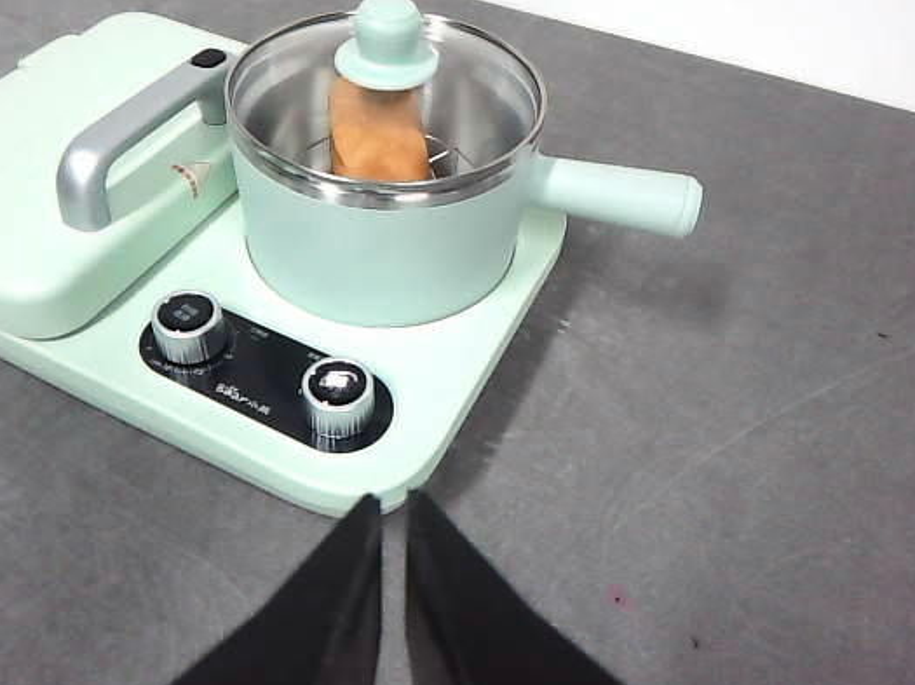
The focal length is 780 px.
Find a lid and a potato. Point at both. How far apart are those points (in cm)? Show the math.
Lid: pixel (391, 74), depth ≈ 36.6 cm
Potato: pixel (377, 135), depth ≈ 38.2 cm
Difference in the image plane ≈ 2.5 cm
Depth difference = 38.2 − 36.6 = 1.6 cm
Total distance = √(difference in the image plane² + depth difference²) = √(2.5² + 1.6²) = 3.0 cm
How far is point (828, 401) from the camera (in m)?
0.450
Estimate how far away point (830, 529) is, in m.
0.396
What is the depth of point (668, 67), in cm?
69.9
